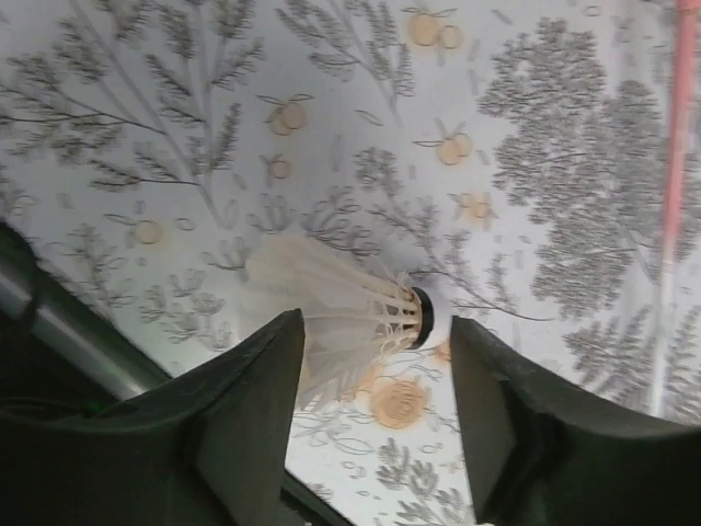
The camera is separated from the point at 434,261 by 21.0cm.
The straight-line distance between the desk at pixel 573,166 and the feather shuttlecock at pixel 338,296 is 12.7cm.
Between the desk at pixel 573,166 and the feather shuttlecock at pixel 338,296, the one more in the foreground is the feather shuttlecock.
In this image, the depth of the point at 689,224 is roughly 23.4cm.
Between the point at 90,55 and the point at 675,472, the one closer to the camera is the point at 675,472.
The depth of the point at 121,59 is 16.3cm.
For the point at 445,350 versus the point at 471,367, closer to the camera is the point at 471,367.
